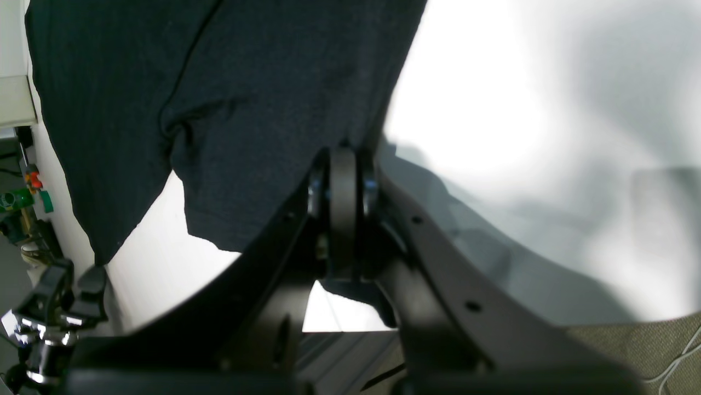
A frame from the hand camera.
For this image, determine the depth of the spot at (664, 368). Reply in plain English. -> It's 65.9 cm away.
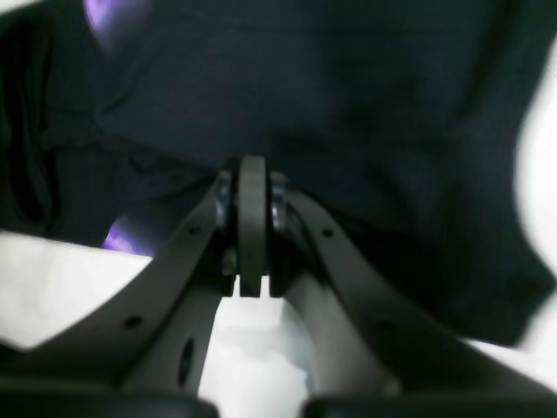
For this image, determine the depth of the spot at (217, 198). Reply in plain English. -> It's 9.7 cm away.
